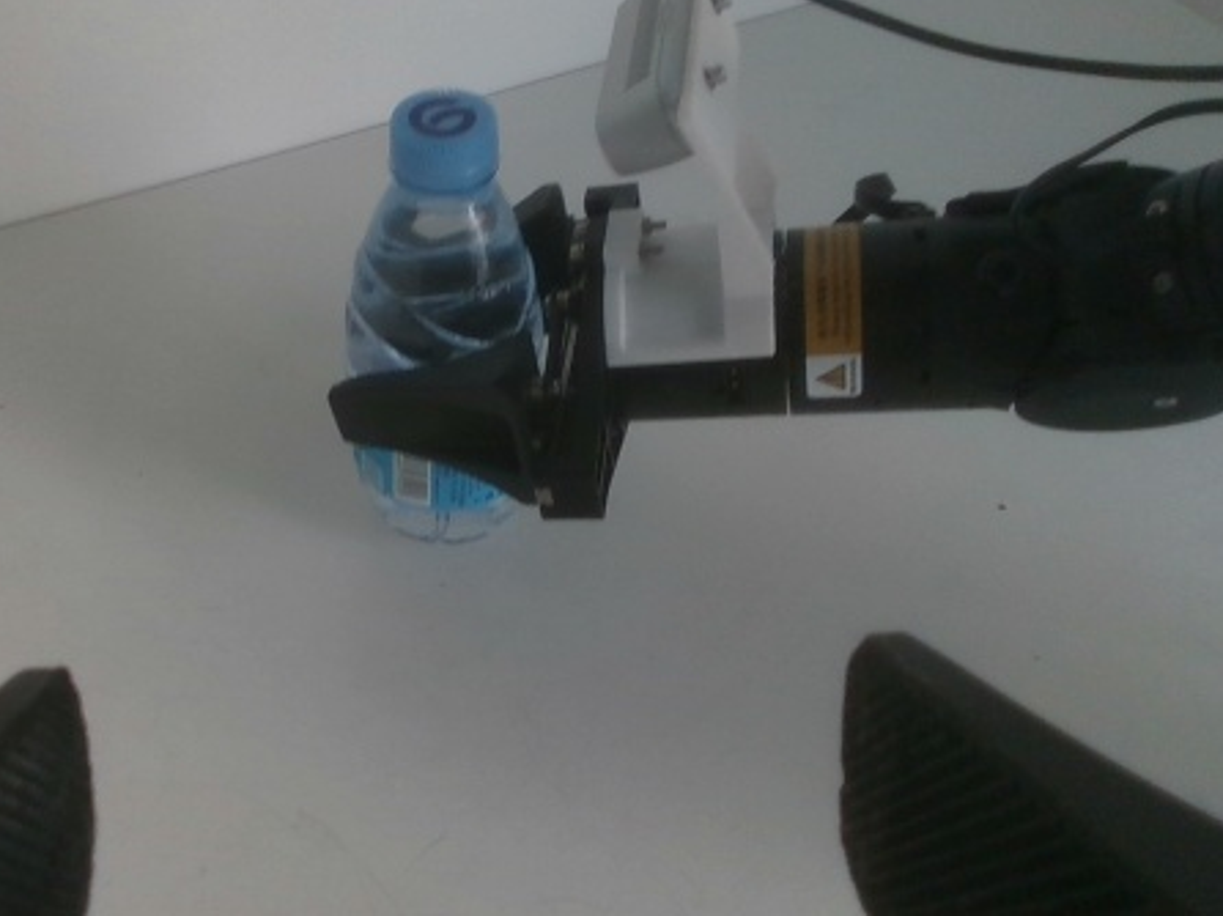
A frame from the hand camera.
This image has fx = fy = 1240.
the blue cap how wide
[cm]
3.1

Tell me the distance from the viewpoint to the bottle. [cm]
37.0

